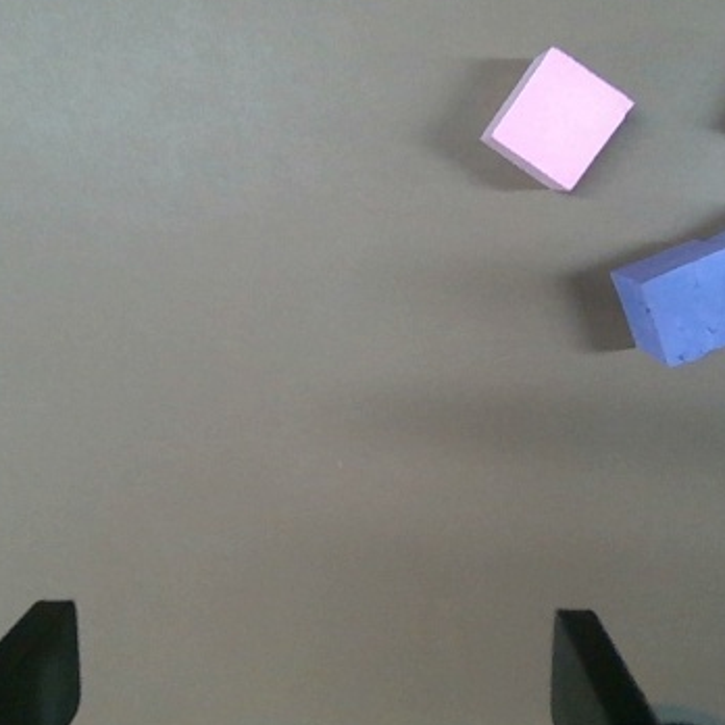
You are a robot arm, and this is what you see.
For someone facing the lens head-on, which arm, right or left, would have to reach across their body to touch the purple block located at (686, 303)?
A: right
B: left
A
Reading the image line by line, starting at the top like a page of text, which of the pink block located at (561, 115) or the purple block located at (686, 303) comes later?
A: the pink block
B: the purple block
B
Rotate the picture so its left edge becomes the top. Is the pink block located at (561, 115) now above or below the purple block located at (686, 303)?
A: below
B: above
B
